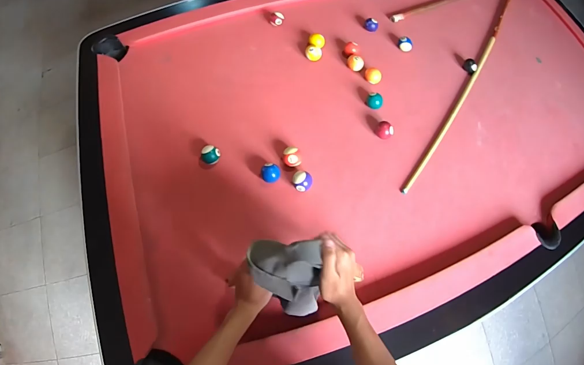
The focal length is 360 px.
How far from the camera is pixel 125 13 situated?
222.5cm

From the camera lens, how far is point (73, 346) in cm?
125.0

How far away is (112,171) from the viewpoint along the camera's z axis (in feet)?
2.586

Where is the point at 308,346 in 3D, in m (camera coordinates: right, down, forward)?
(0.045, 0.316, 0.638)

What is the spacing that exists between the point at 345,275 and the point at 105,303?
49.9cm

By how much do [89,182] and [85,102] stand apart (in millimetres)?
273

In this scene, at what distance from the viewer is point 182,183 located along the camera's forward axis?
805 mm

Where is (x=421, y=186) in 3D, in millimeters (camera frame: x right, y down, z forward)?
(321, 10, 835)

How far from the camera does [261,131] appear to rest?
890mm

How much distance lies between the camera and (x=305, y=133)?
2.892 feet

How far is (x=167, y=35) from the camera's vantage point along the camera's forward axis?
99.8 centimetres

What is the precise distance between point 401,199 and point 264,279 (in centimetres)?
43.6

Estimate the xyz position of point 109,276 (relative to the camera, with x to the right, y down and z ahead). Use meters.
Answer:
(-0.387, 0.210, 0.676)

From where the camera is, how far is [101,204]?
0.746 m

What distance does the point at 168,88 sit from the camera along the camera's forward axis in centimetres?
92.5

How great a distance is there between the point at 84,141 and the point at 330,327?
0.757 metres
